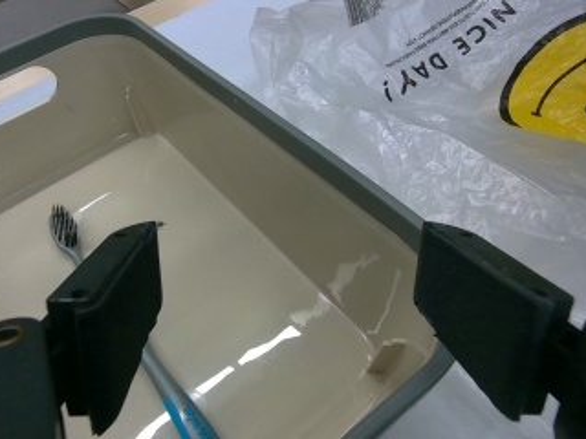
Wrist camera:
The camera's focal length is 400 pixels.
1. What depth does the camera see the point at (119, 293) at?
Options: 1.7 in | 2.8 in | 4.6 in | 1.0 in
2.8 in
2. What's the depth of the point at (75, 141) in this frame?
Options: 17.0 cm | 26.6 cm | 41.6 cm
26.6 cm
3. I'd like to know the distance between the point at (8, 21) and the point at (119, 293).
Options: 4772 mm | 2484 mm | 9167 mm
2484 mm
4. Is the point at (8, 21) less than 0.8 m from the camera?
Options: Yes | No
No
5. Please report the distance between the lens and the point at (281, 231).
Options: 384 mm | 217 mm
217 mm
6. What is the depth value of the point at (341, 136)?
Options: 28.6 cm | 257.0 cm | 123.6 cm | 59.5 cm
28.6 cm
